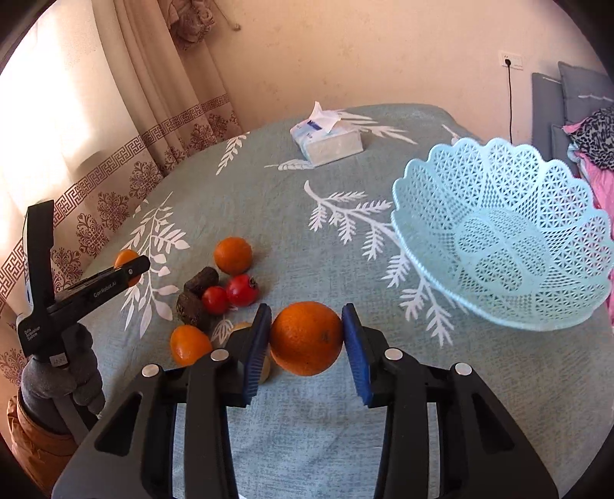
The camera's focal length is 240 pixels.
Q: From this vantage point, how far off is the spot at (301,448)? Answer in cm.
A: 11.0 cm
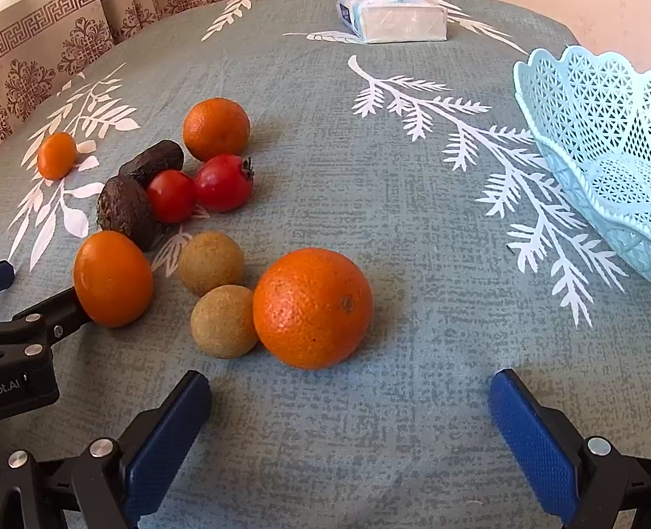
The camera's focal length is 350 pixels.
Q: From this vantage point, how far off is the spot at (377,417)? Answer in cm.
A: 10.1 cm
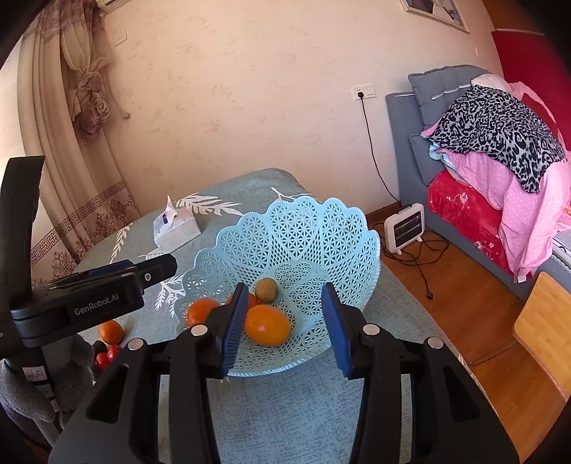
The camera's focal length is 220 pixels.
Q: From this vantage point, how far off is the spot at (373,202)? Answer in cm.
A: 146.9 cm
